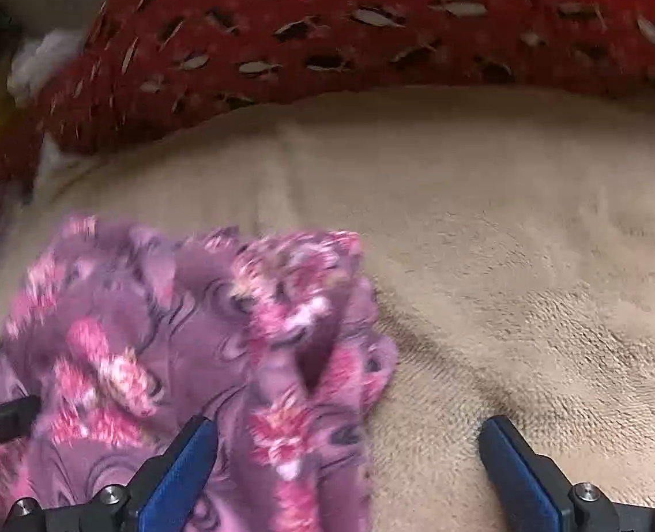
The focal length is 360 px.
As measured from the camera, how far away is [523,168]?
0.505 ft

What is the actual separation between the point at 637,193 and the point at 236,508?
0.221 metres

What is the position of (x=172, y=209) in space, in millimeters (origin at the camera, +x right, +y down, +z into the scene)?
(-99, -39, 213)

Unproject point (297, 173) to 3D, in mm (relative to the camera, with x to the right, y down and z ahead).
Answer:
(-17, -53, 196)

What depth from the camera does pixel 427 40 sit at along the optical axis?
0.279 meters

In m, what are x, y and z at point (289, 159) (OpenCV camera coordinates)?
(-0.023, -0.066, 0.211)

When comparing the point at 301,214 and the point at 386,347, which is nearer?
the point at 386,347

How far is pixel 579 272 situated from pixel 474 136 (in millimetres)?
109

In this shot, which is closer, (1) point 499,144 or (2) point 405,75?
(1) point 499,144

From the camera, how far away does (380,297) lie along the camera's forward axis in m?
0.124

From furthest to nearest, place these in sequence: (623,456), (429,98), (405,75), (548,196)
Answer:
(405,75), (429,98), (548,196), (623,456)

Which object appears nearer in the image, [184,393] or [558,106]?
[184,393]

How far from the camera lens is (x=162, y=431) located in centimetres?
9.6

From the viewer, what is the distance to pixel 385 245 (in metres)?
0.140

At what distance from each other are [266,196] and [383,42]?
22.6 centimetres

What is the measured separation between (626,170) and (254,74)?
35.3 cm

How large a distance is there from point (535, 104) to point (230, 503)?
292 mm

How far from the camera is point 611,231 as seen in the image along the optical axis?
115mm

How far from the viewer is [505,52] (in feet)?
0.860

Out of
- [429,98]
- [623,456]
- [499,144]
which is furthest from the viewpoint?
[429,98]

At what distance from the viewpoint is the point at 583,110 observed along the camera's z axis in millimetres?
198

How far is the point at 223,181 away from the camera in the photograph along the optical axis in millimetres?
215
